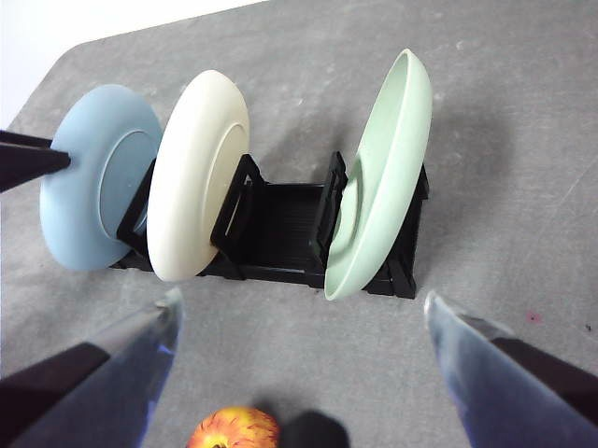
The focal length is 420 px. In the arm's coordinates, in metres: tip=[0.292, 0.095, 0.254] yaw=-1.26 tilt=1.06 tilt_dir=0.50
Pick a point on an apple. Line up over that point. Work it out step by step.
Apple: at (234, 427)
Where the gripper would land: (406, 446)
Offset right in the picture ≈ -0.113 m
Offset up in the picture ≈ 0.007 m
Picture right, in the arm's axes = (cos(yaw), sin(yaw)) = (cos(-1.26), sin(-1.26)) = (0.306, -0.952)
Picture up, in the arm's axes = (-sin(yaw), cos(yaw)) = (0.952, 0.306)
Move = offset right × picture right + offset up × picture up = -0.113 × (0.306, -0.952) + 0.007 × (0.952, 0.306) = (-0.028, 0.110) m
Goal = tip + move = (0.292, 0.095) + (-0.028, 0.110) = (0.264, 0.205) m
Distance to move = √((-0.028)² + 0.110²) = 0.114 m
Lined up before moving (within 0.02 m)? 0.114 ≥ 0.02, so no
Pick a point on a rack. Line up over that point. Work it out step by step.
Rack: at (280, 229)
Where the gripper would land: (406, 446)
Offset right in the picture ≈ -0.106 m
Offset up in the picture ≈ 0.217 m
Picture right, in the arm's axes = (cos(yaw), sin(yaw)) = (cos(-1.26), sin(-1.26)) = (0.306, -0.952)
Picture up, in the arm's axes = (-sin(yaw), cos(yaw)) = (0.952, 0.306)
Move = offset right × picture right + offset up × picture up = -0.106 × (0.306, -0.952) + 0.217 × (0.952, 0.306) = (0.174, 0.167) m
Goal = tip + move = (0.292, 0.095) + (0.174, 0.167) = (0.466, 0.262) m
Distance to move = √(0.174² + 0.167²) = 0.241 m
Lined up before moving (within 0.02 m)? 0.241 ≥ 0.02, so no
